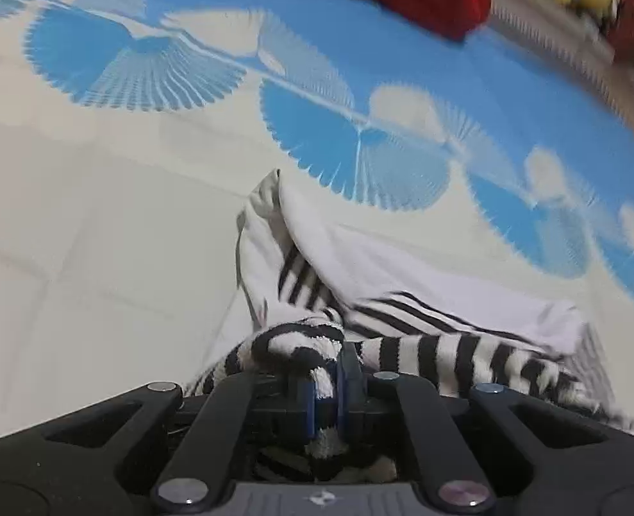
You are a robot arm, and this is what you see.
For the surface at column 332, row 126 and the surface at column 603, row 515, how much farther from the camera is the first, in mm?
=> 499 mm
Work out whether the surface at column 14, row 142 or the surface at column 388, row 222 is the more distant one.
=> the surface at column 388, row 222
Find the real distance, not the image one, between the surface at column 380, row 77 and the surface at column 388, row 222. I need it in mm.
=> 303 mm
